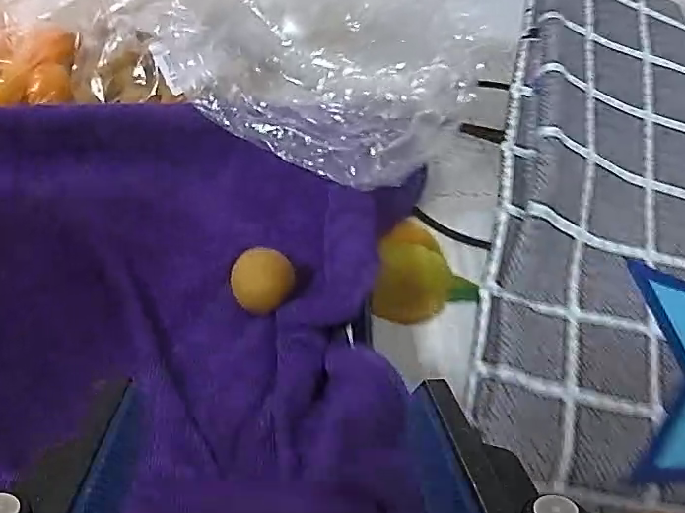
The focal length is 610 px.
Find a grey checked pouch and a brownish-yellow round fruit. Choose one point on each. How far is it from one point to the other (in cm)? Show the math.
Grey checked pouch: pixel (650, 138), depth: about 28.1 cm
Brownish-yellow round fruit: pixel (261, 275), depth: about 24.8 cm
Difference in the image plane: about 21.9 cm
Depth difference = 28.1 - 24.8 = 3.3 cm
Straight-line distance = sqrt(difference in the image plane^2 + depth difference^2) = sqrt(21.9^2 + 3.3^2) = 22.1 cm
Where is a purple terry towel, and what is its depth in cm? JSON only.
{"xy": [64, 248], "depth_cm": 28.5}
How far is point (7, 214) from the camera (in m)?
0.30
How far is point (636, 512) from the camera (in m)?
0.19
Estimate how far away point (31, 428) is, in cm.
21.9
